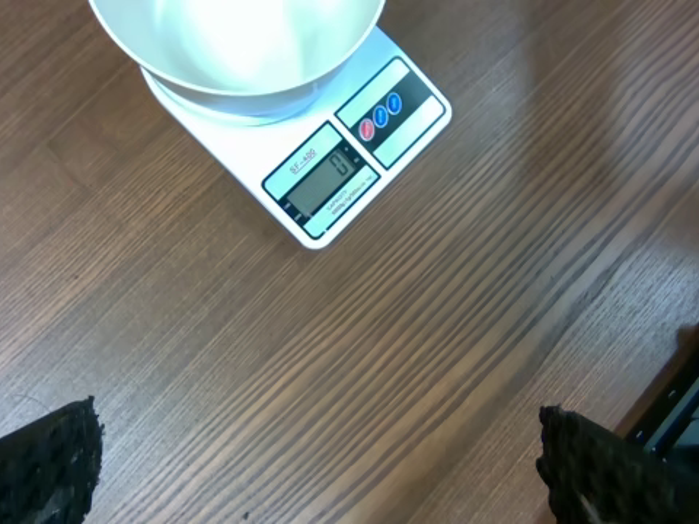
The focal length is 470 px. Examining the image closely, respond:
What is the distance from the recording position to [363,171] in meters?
0.34

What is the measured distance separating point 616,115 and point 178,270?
1.195 feet

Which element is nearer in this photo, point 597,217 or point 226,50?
point 226,50

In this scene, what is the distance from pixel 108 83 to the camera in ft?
1.10

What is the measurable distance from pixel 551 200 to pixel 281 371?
9.57 inches

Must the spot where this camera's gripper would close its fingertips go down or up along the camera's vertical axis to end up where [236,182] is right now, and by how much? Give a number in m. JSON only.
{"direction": "up", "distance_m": 0.091}

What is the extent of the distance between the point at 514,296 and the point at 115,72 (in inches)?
13.33

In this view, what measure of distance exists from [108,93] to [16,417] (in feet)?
0.76

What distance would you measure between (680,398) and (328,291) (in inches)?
10.56

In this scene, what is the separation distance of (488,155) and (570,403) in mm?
197

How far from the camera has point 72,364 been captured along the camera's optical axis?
31.0 cm

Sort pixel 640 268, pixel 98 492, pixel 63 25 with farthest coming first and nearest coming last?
pixel 640 268 → pixel 63 25 → pixel 98 492

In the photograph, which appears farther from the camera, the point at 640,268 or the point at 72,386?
the point at 640,268

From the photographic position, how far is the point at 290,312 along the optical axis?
1.099 feet

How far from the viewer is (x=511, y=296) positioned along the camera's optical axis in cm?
35.9

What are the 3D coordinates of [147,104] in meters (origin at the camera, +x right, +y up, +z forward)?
(-0.147, 0.115, 0.338)

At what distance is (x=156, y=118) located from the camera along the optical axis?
338 millimetres

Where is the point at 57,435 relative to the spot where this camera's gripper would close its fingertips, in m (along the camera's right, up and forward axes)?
(-0.046, 0.004, -0.016)

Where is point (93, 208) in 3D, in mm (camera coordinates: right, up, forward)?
(-180, 37, 324)

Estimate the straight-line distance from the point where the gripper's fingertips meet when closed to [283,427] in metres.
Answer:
0.25

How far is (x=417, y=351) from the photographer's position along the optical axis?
0.34 m

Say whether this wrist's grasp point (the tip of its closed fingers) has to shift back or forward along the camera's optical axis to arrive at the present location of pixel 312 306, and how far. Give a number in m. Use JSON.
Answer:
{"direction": "forward", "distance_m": 0.242}

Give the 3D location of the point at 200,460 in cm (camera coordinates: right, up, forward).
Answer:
(-10.1, -13.5, 31.5)

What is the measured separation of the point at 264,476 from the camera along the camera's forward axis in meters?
0.32

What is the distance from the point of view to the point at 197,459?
1.033 feet

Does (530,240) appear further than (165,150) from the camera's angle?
Yes

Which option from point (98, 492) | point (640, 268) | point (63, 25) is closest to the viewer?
point (98, 492)
